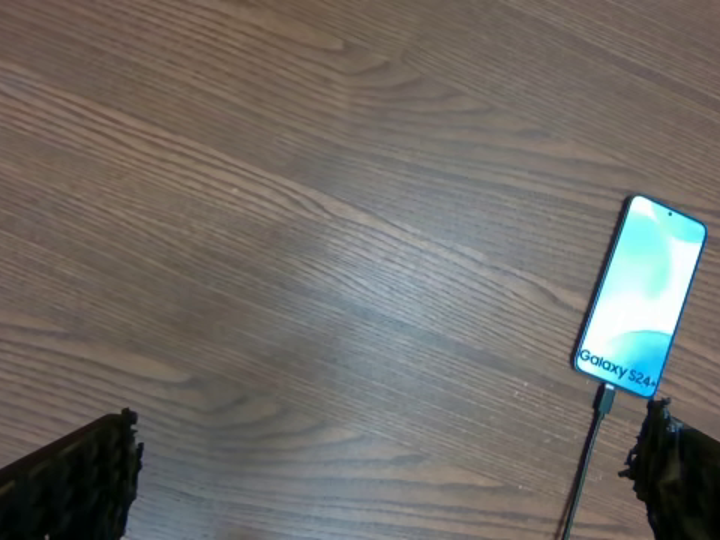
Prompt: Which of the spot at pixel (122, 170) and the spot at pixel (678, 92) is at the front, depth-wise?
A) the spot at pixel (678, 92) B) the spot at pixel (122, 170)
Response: B

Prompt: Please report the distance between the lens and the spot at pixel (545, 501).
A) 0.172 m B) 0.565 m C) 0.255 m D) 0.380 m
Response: D

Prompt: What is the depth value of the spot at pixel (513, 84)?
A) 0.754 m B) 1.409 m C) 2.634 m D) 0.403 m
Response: D

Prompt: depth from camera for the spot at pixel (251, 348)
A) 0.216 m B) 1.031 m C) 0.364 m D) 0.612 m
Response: C

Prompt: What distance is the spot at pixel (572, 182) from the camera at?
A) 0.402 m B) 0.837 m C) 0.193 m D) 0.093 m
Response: A

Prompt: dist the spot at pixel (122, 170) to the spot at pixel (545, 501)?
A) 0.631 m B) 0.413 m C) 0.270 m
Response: B

